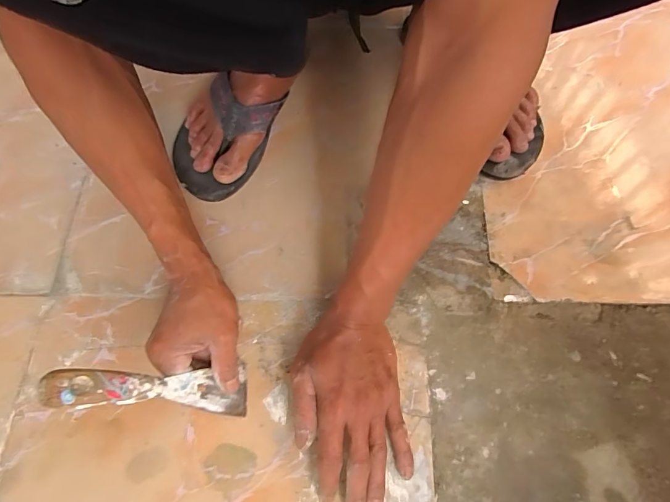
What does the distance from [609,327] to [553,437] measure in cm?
12.6

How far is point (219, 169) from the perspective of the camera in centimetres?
46.8

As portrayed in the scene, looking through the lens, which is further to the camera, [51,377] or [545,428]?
[545,428]

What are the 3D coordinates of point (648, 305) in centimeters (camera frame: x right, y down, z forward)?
(32.2, 5.6, 42.3)

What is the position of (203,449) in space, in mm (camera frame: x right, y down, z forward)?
(-122, 185, 383)

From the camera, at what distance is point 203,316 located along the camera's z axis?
35.3cm

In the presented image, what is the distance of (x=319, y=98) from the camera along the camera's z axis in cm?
54.0

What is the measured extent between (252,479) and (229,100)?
396 millimetres

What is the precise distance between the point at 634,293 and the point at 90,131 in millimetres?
543

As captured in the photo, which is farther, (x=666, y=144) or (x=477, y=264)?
(x=666, y=144)

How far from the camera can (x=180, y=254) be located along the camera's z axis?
359 millimetres

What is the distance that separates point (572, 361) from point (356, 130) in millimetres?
352

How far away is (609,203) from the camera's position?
468 mm

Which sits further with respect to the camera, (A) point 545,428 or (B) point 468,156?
(A) point 545,428

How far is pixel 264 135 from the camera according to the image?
0.498m

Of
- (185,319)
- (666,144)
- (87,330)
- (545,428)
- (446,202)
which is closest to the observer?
(446,202)

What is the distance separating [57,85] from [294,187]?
244 millimetres

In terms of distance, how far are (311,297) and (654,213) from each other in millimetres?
394

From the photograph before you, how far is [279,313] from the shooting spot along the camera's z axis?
43.2 centimetres

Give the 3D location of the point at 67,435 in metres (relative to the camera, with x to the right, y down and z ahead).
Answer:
(-0.256, 0.177, 0.393)

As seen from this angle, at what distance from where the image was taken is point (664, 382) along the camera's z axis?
0.393 m

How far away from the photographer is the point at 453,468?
371 millimetres

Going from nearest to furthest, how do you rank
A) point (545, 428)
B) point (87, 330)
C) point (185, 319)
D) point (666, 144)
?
point (185, 319) < point (545, 428) < point (87, 330) < point (666, 144)
